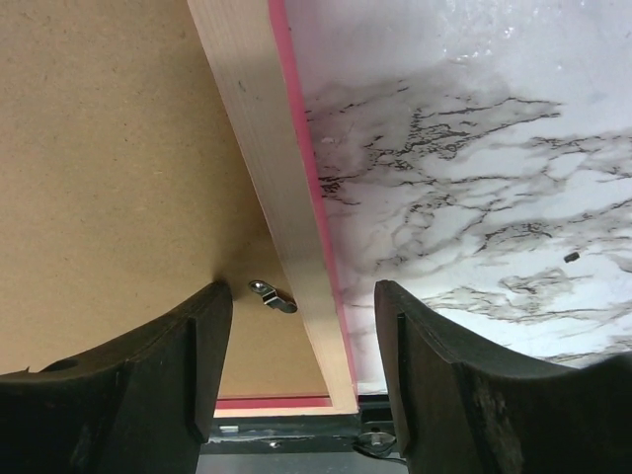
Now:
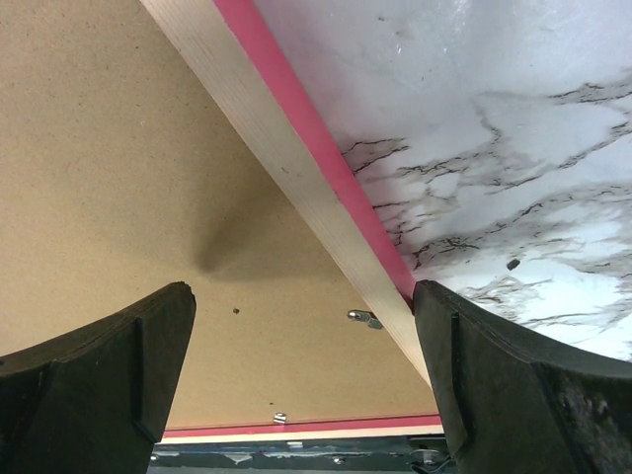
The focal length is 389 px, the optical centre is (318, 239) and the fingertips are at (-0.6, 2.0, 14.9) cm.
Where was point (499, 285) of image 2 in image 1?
[543, 277]
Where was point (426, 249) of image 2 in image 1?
[501, 233]
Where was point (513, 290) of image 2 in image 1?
[552, 283]
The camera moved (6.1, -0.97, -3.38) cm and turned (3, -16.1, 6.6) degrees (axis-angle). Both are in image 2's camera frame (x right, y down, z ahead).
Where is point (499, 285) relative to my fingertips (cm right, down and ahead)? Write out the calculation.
Match in image 1: (543, 277)
Lens distortion: small
With the camera's turn undone = (543, 277) rotated by (-3, 16.1, -6.6) degrees = (730, 270)
Parallax in x = 730 - 499 = 231 px
Pixels from centre = 730 - 318 = 412 px
Depth = (focal length * move right - pixels from centre * move ahead) / parallax = (389 * 6.1 - 412 * (-3.38)) / 231 = (2372.9 - (-1392.56)) / 231 = 3765.46 / 231 = 16.3 cm
Right of the camera = (x - centre x) * depth / focal length = (499 - 318) * 16.3 / 389 = 7.6 cm
Down from the camera = (y - centre y) * depth / focal length = (285 - 239) * 16.3 / 389 = 1.9 cm
Offset = (right, down, depth) - fingertips = (7.6, 1.9, 16.3) - (-0.6, 2.0, 14.9) = (8.2, -0.1, 1.4) cm
Between the fingers? no
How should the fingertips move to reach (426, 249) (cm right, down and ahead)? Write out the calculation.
Match in image 1: (501, 233)
Lens distortion: small
With the camera's turn undone = (501, 233) rotated by (-3, 16.1, -6.6) degrees = (658, 222)
Parallax in x = 658 - 426 = 232 px
Pixels from centre = 658 - 318 = 340 px
Depth = (focal length * move right - pixels from centre * move ahead) / parallax = (389 * 6.1 - 340 * (-3.38)) / 232 = (2372.9 - (-1149.2)) / 232 = 3522.1 / 232 = 15.2 cm
Right of the camera = (x - centre x) * depth / focal length = (426 - 318) * 15.2 / 389 = 4.2 cm
Down from the camera = (y - centre y) * depth / focal length = (249 - 239) * 15.2 / 389 = 0.4 cm
Offset = (right, down, depth) - fingertips = (4.2, 0.4, 15.2) - (-0.6, 2.0, 14.9) = (4.8, -1.6, 0.3) cm
Between the fingers? maybe
